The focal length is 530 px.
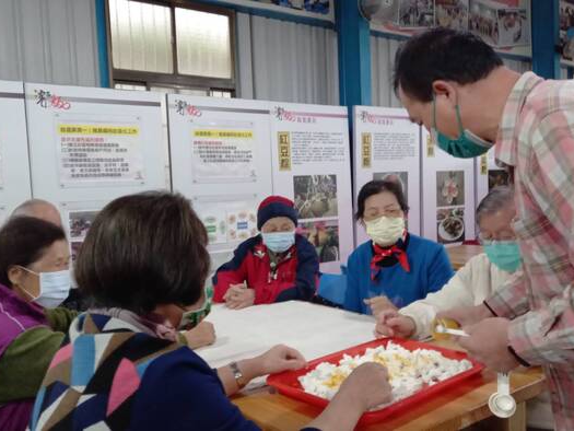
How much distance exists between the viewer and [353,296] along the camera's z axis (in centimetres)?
265

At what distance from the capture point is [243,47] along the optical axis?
4.83 metres

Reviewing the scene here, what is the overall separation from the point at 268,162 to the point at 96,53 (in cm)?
160

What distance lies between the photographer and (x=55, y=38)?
386 cm

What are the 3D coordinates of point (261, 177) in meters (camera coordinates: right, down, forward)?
(-0.19, -0.29, 3.99)

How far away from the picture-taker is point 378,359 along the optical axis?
1.48 metres

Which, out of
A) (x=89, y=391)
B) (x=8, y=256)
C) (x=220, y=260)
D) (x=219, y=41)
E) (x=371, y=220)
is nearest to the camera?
(x=89, y=391)

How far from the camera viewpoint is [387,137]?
480 cm

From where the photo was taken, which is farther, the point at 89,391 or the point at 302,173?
the point at 302,173

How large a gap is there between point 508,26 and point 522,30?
0.32m

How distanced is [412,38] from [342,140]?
11.3 ft

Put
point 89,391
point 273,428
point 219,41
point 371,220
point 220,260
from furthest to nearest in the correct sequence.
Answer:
1. point 219,41
2. point 220,260
3. point 371,220
4. point 273,428
5. point 89,391

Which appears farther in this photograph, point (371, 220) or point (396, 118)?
point (396, 118)

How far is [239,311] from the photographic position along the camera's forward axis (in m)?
2.38

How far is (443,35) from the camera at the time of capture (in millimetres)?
1042

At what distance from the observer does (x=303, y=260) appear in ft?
10.0

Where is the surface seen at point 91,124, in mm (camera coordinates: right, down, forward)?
(-1183, -552, 3134)

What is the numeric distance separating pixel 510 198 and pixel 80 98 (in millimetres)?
2426

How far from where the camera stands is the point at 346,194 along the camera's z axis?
178 inches

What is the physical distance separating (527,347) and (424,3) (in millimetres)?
5698

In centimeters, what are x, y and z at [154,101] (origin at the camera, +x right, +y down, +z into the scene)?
(-86, -74, 338)

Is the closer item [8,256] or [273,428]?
[273,428]

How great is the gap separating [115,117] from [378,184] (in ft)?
5.65
